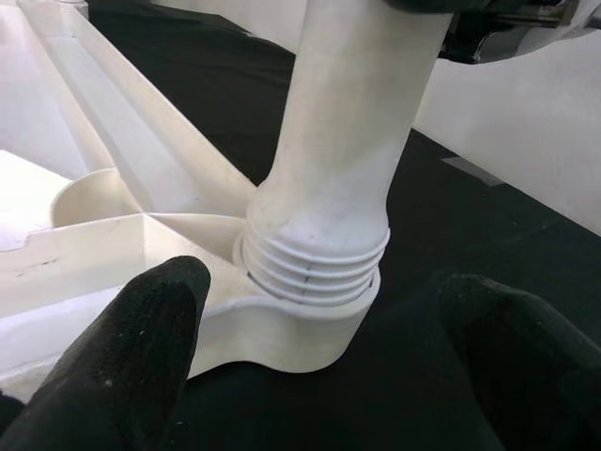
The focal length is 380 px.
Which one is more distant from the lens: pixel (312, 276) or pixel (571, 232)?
pixel (571, 232)
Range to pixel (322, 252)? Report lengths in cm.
13.0 cm
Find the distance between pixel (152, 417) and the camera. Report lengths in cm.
6.2 cm
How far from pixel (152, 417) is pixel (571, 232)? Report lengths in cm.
42.1 cm
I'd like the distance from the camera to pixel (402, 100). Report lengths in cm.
11.0 cm
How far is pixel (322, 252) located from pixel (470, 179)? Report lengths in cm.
33.5 cm
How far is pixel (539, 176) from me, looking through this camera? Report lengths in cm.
40.8 cm
